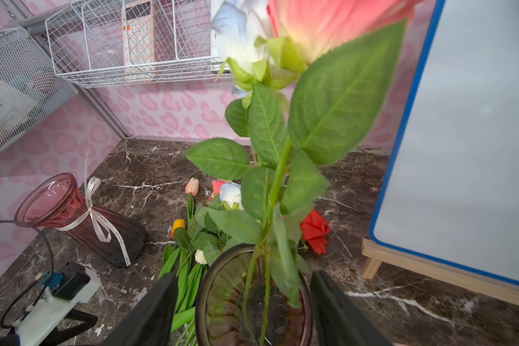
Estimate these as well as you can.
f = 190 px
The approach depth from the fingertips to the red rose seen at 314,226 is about 21.6 centimetres.
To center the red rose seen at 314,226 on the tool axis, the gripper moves 13.4 centimetres right and 15.2 centimetres down.
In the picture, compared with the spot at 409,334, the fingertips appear higher.
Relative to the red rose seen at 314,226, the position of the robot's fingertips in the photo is lower.
